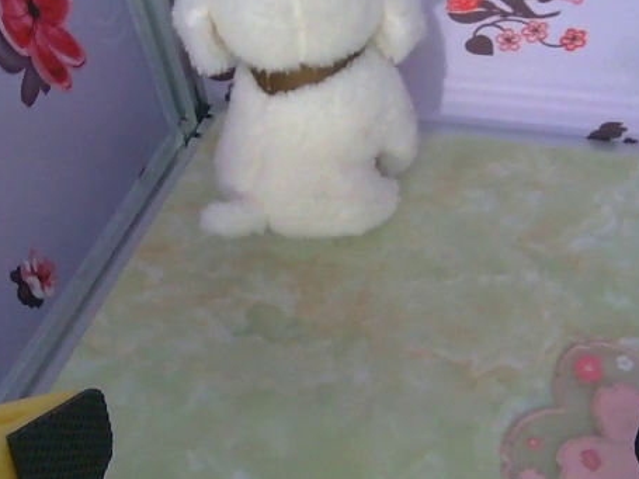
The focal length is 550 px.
- If the gripper moves left in the camera's view, relative to the white plush dog is it heading toward it or away from it?
Options: away from it | toward it
- toward it
- Seen from the wrist camera, if the arm fetches the white plush dog and brings it back to the gripper's starting point, is the trip back a move to the left?
Options: yes | no
- no
